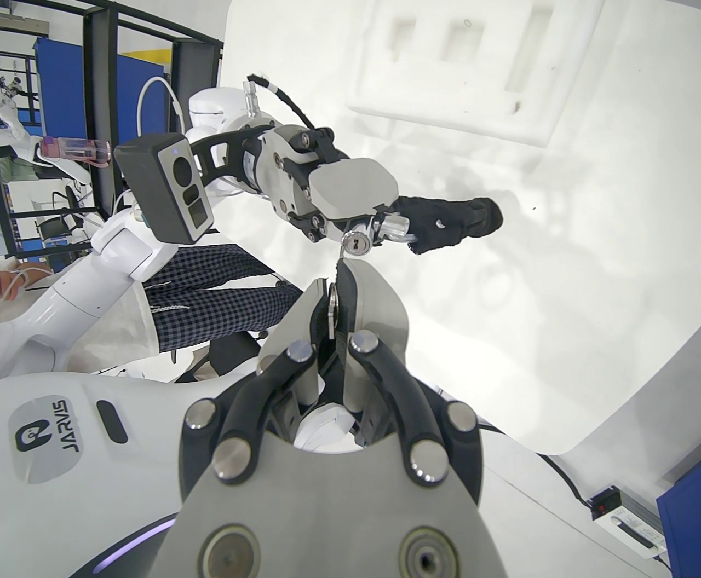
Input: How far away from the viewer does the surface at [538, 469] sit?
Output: Somewhere near 98.6 cm.
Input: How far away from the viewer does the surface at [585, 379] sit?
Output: Somewhere near 34.2 cm.
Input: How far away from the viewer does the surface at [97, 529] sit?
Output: Somewhere near 21.5 cm.
